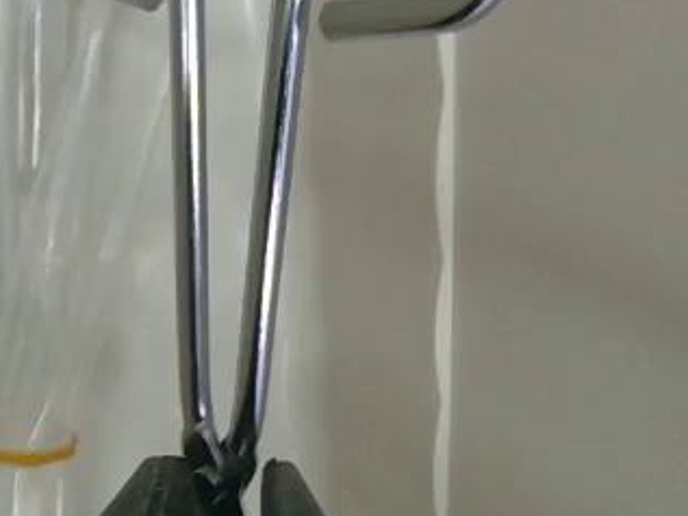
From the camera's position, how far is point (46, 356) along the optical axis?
181 mm

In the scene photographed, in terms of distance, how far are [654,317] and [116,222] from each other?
0.325ft

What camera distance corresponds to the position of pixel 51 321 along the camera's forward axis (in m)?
0.18

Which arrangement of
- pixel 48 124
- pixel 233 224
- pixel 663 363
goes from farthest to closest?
pixel 233 224
pixel 48 124
pixel 663 363

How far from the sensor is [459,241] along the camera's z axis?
6.81 inches

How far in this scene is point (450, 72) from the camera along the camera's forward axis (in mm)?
163

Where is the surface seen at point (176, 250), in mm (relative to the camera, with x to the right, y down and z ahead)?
(-33, -1, 184)

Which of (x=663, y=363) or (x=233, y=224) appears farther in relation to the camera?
(x=233, y=224)

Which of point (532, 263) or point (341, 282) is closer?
point (532, 263)

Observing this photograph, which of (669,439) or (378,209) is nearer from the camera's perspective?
(669,439)

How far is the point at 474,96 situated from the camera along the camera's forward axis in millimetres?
161

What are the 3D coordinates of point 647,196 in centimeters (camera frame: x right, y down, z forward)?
(4.3, -0.8, 14.0)

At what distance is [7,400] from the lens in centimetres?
17.8

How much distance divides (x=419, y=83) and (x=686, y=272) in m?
0.06

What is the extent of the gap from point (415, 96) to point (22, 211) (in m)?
0.07

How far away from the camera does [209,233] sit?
7.46 inches

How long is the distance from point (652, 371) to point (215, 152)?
0.09m

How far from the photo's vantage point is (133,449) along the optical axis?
0.651ft

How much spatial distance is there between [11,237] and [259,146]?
0.163 feet

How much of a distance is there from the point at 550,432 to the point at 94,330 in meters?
0.09

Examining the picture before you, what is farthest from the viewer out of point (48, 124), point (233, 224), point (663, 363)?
point (233, 224)

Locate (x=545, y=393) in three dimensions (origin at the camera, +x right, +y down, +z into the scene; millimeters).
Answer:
(35, 24, 166)

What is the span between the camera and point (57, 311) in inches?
7.06
